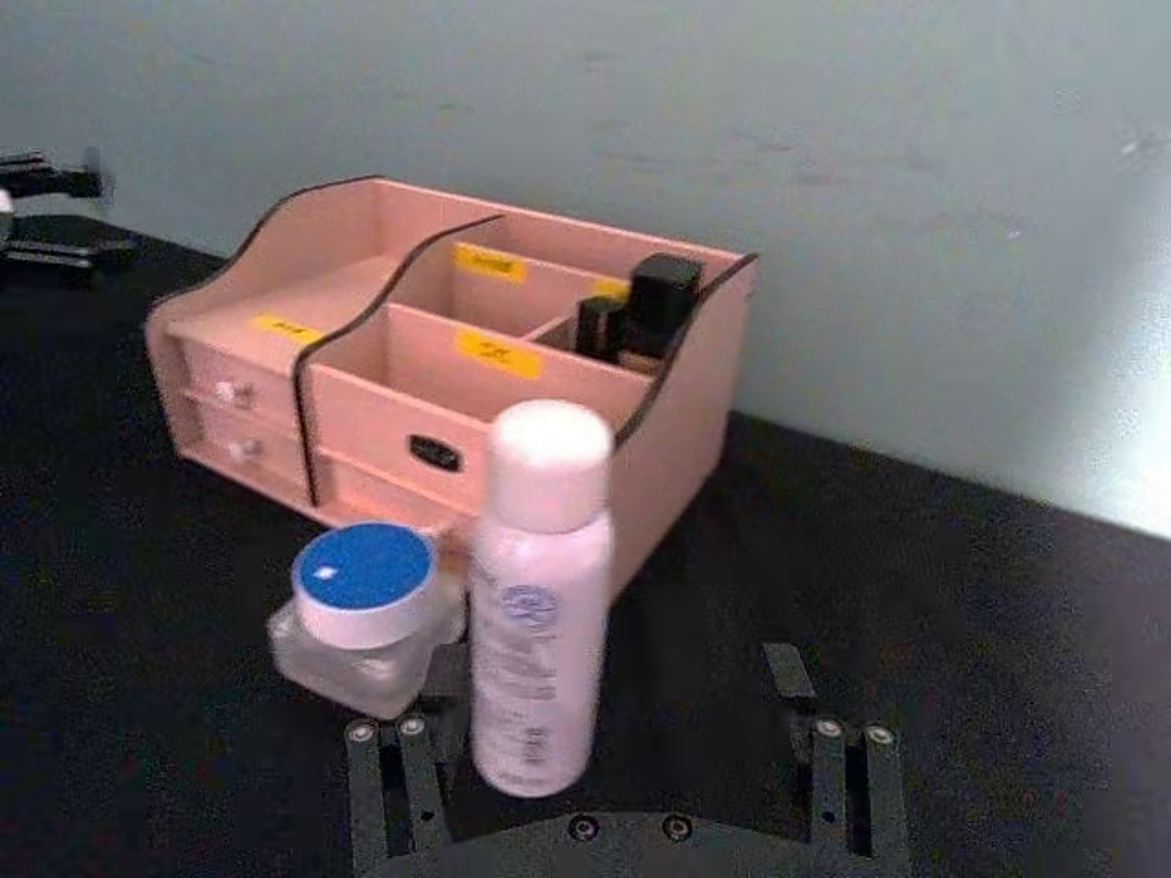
**Question:** How wide is the lid near (551,449) from the gripper's point of view (centimeters)? No need to be exact.
**Answer:** 3

